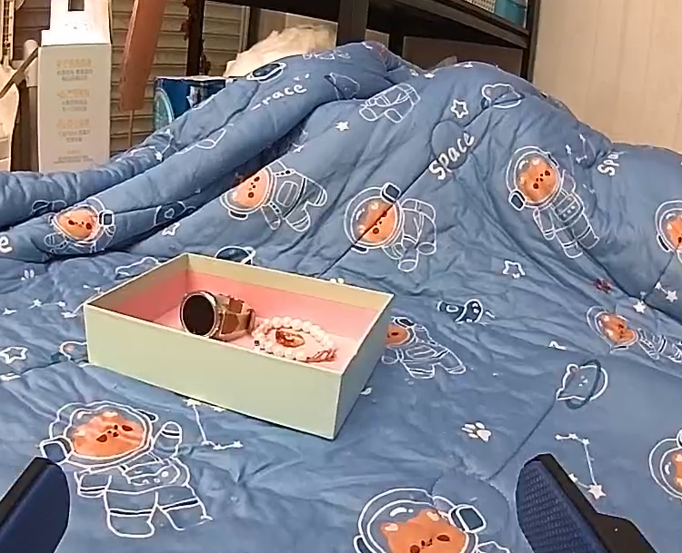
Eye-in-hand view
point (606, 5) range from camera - 1.26 m.
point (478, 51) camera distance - 1.53 m.
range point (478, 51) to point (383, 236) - 1.17 m.
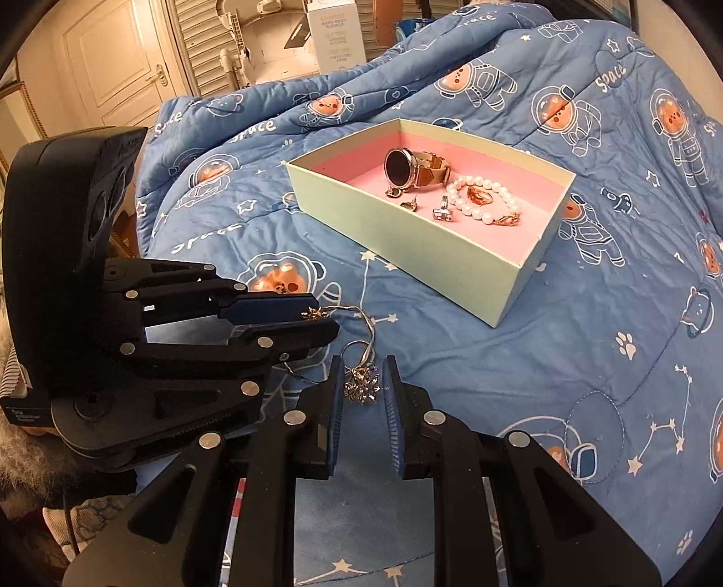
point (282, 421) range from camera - 0.08 m.
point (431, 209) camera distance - 0.22 m.
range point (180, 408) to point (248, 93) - 0.43 m.
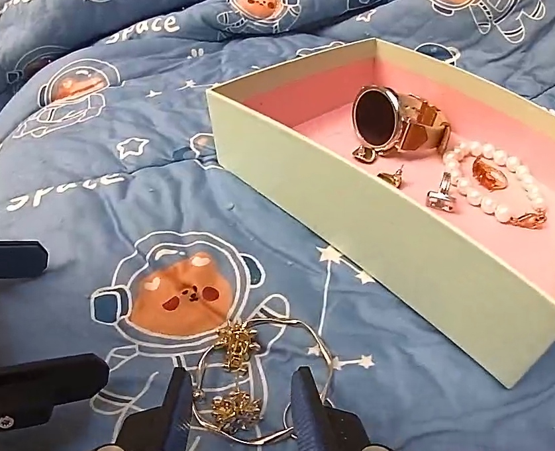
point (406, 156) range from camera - 0.24 m.
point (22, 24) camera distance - 0.31 m.
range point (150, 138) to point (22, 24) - 0.23 m.
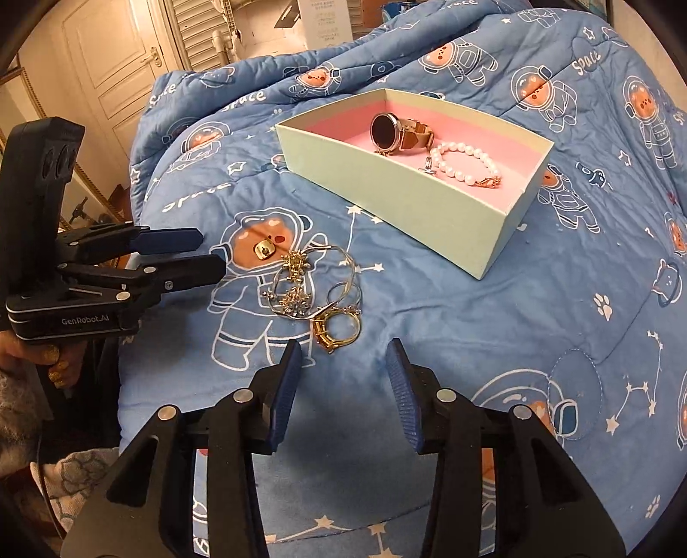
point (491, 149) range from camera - 0.20 m.
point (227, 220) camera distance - 0.19 m.
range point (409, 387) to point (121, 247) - 0.20 m.
